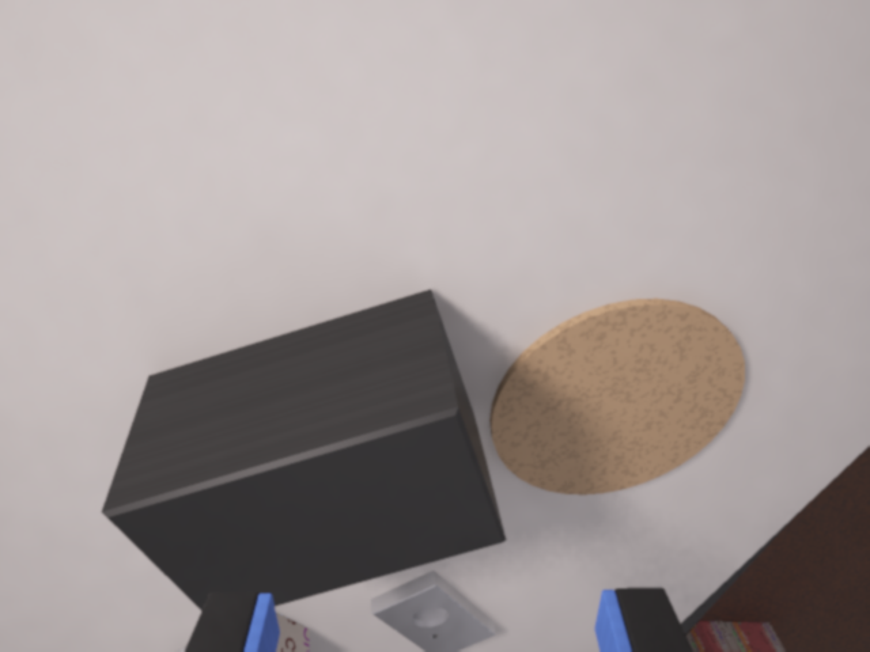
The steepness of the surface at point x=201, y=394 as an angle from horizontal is 90 degrees.
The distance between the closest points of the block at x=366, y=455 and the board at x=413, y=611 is 9.7 cm.
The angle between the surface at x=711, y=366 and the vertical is 90 degrees.
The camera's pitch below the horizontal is 53 degrees.
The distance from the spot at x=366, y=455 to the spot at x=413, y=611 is 18.3 cm.
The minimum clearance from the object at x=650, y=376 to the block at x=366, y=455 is 0.7 cm.
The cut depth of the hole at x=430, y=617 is 0.3 cm.
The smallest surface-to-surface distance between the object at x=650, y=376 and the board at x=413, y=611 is 7.6 cm.
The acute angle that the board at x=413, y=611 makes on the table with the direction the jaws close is 60 degrees.
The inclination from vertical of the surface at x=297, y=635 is 0 degrees.
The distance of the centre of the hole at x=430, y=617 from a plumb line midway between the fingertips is 19.9 cm.
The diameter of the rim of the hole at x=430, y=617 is 1.9 cm.
